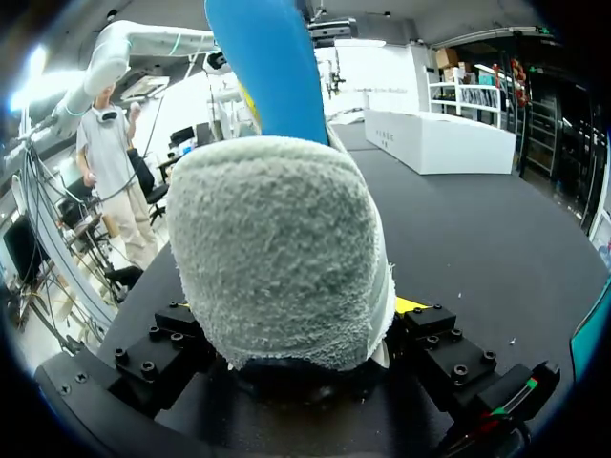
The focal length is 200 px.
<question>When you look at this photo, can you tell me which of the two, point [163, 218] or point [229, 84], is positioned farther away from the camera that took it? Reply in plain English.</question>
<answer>Probably point [163, 218].</answer>
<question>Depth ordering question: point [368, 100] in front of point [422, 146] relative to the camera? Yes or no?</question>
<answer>no</answer>
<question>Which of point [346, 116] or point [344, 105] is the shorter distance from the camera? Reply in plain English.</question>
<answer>Point [346, 116] is nearer the lens.</answer>
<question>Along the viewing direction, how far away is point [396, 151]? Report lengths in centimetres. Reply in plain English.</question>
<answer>About 39 centimeters from the camera.</answer>
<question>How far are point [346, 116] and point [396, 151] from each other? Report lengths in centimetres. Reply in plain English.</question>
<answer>Close to 102 centimeters.</answer>
